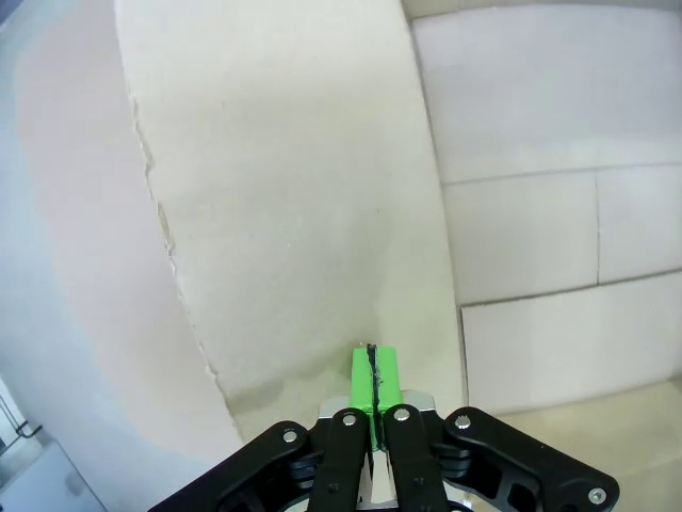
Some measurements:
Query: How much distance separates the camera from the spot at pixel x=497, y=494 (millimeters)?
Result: approximately 85 mm
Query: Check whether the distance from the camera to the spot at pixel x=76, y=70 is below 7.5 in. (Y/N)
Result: N
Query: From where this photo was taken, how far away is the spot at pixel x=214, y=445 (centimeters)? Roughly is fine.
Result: approximately 44 cm
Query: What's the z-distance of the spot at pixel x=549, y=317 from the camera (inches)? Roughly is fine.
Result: approximately 11 in
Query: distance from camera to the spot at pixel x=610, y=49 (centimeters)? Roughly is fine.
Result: approximately 20 cm
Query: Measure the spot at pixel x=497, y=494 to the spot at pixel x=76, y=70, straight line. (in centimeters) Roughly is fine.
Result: approximately 48 cm
